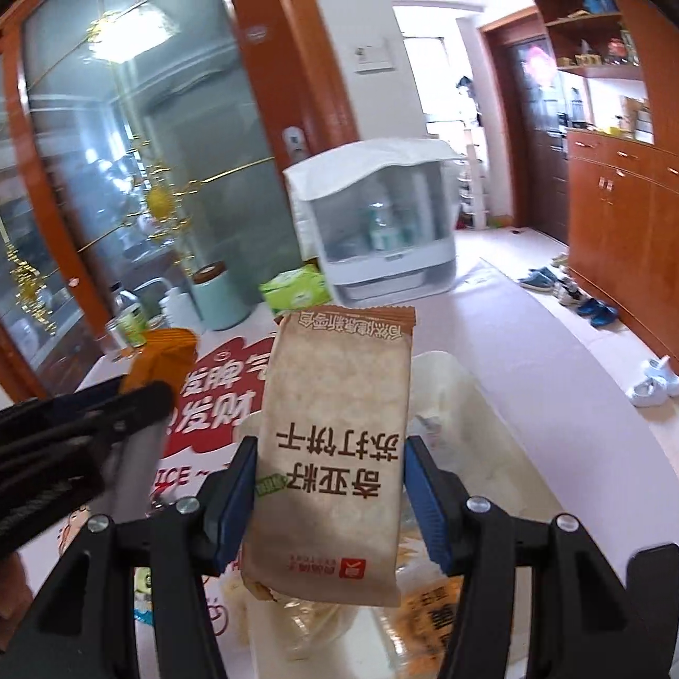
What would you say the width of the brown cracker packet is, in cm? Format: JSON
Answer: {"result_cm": 5.3}
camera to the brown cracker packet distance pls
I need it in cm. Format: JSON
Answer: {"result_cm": 11.3}
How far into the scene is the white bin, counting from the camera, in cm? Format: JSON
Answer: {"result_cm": 28.0}
